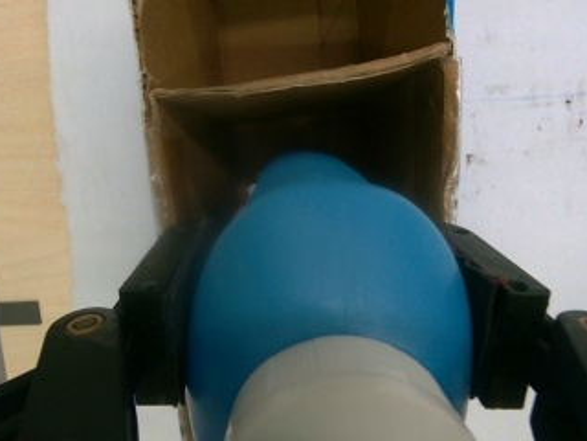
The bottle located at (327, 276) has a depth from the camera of 2.7 inches.
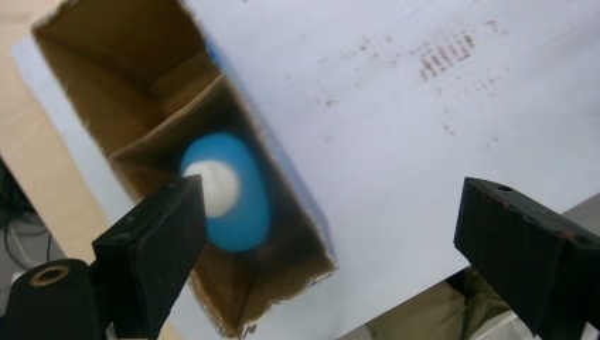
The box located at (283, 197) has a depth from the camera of 14.2 inches.
